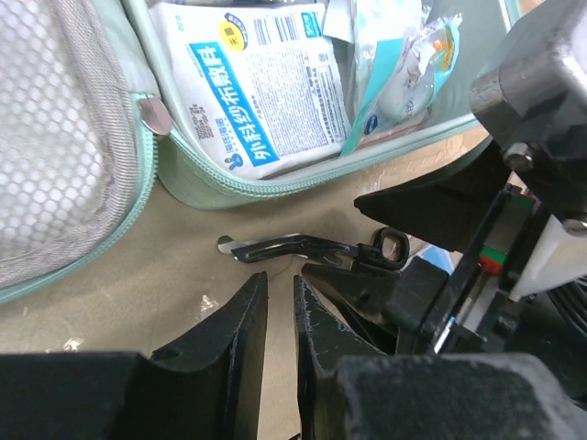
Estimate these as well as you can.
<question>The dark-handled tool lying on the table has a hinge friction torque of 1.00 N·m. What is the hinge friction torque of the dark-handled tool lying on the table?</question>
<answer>The hinge friction torque of the dark-handled tool is 1.00 N·m.</answer>
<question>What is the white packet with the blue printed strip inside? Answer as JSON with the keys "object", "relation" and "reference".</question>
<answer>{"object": "white packet", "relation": "in", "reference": "green zip-up case"}</answer>
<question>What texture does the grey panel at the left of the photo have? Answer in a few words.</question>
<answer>A mesh of small holes</answer>
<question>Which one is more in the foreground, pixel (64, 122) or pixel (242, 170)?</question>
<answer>pixel (64, 122)</answer>
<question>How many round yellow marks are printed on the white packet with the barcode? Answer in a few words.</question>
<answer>One yellow mark</answer>
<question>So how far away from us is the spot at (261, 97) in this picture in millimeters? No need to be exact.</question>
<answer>202</answer>
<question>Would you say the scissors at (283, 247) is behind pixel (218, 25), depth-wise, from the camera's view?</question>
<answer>Yes</answer>
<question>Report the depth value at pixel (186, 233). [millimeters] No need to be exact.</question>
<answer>205</answer>
